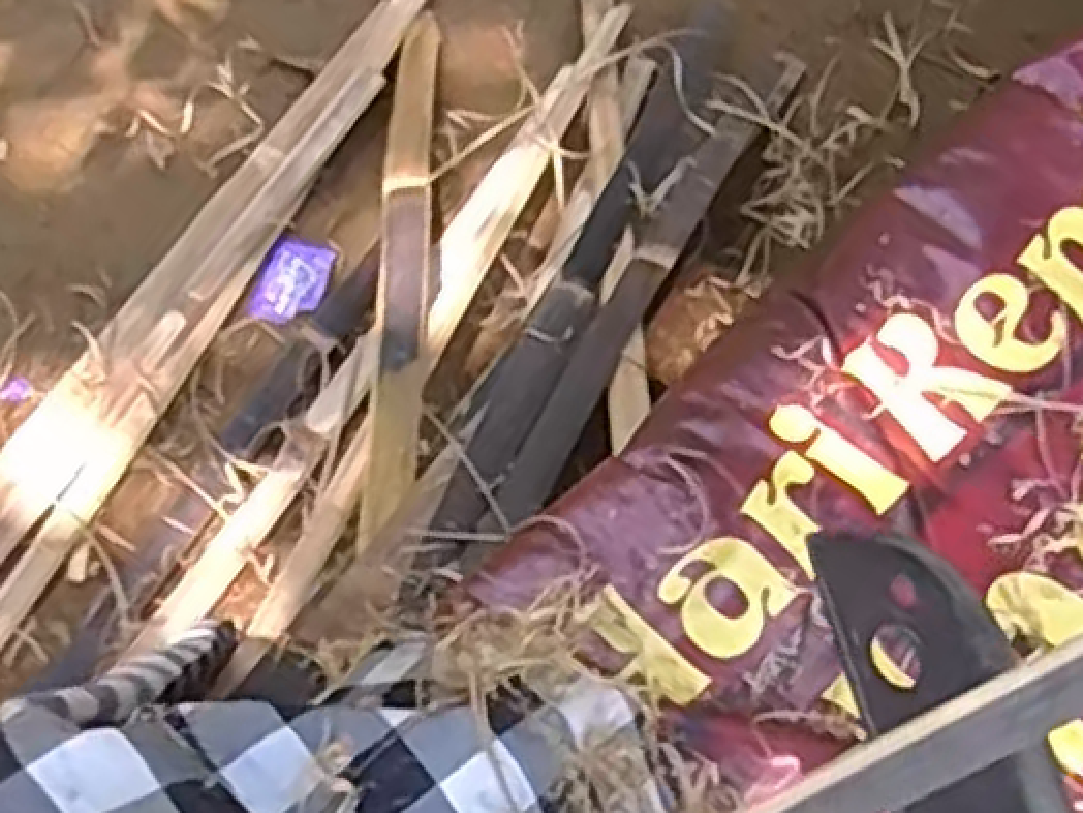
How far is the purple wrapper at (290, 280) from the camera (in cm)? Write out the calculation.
Edges: (307, 240), (274, 324)
Real size ≈ 8.1 cm
Size in the image = √((307 - 274)² + (324 - 240)²) = 90 px
Focal length ≈ 1310 px
Depth = focal length × real size / size in the image = 1310 × 8.1 / 90 = 117.9 cm
